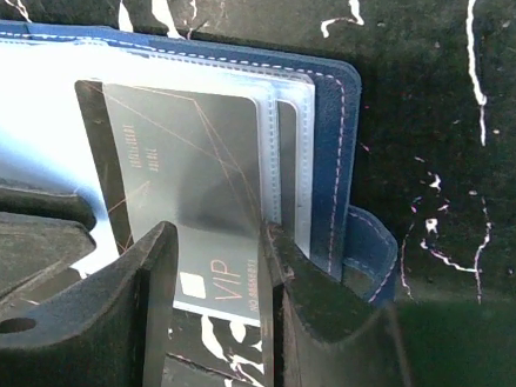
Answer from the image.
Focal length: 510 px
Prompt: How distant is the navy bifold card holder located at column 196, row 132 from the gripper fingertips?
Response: about 3.0 centimeters

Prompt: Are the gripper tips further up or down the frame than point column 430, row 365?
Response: up

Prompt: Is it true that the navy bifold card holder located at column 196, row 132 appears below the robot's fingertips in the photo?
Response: no

